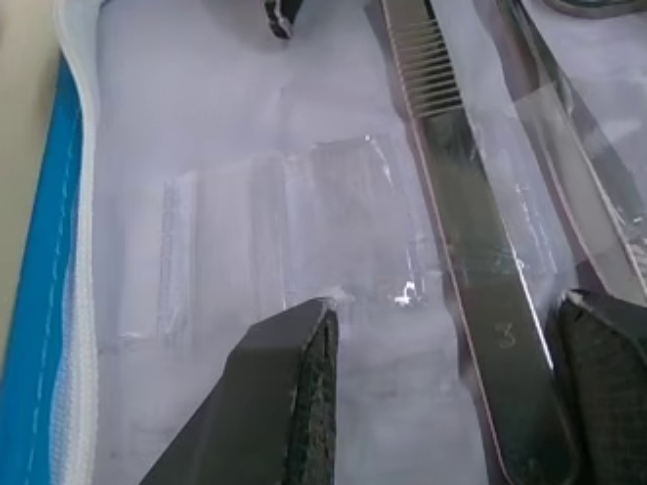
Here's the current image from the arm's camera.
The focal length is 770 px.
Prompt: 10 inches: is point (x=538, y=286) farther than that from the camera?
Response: No.

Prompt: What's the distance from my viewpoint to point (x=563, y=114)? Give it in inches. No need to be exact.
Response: 5 inches.

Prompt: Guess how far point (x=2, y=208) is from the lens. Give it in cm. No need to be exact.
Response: 15 centimetres.

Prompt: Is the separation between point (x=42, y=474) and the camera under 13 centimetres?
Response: Yes.

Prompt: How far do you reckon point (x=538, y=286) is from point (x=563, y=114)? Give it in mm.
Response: 32 millimetres.

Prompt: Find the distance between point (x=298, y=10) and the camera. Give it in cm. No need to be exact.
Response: 14 centimetres.

